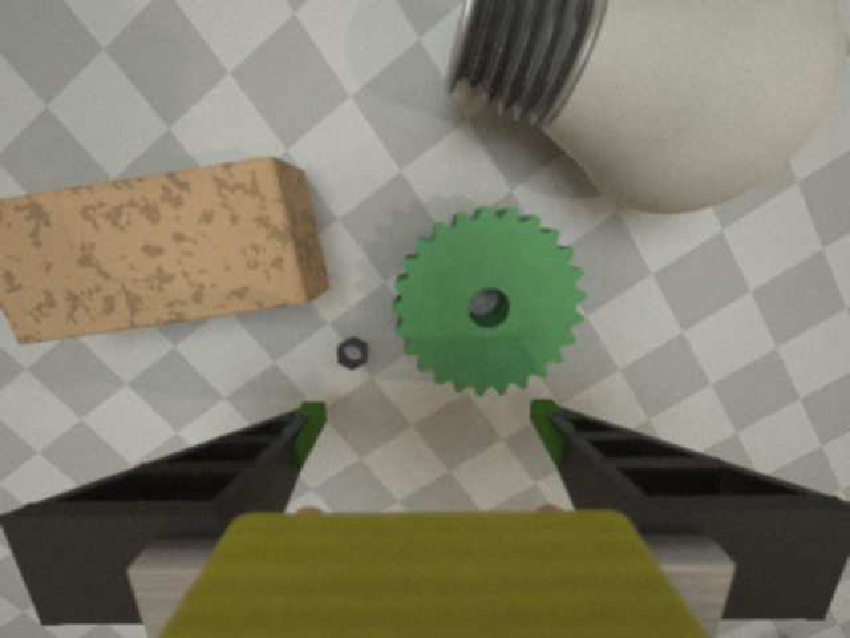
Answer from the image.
forward TCP travel left to the nut:
0.013 m
the surface at (43, 88) axial distance ahead of gripper:
0.014 m
the bulb z distance from camera:
0.063 m
TCP line-up move for the box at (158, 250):
left: 0.068 m, up: 0.050 m
claw tip to the gear distance:
0.038 m
hand-frame displacement to the surface at (234, 368):
left: 0.069 m, up: 0.008 m, forward: 0.015 m
